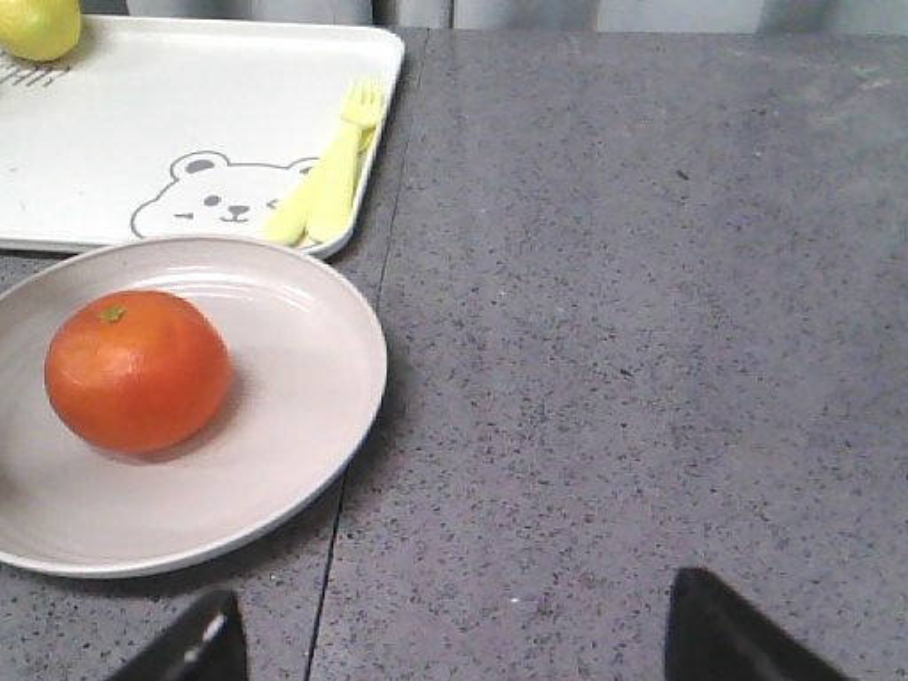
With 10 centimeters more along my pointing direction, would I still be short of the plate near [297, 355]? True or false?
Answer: true
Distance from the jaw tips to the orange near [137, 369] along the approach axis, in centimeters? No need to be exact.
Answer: approx. 24 centimeters
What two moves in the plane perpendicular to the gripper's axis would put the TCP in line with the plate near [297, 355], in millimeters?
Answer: left 78 millimeters, then down 54 millimeters
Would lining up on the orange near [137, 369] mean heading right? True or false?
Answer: false
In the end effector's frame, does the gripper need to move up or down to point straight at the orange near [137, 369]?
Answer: down
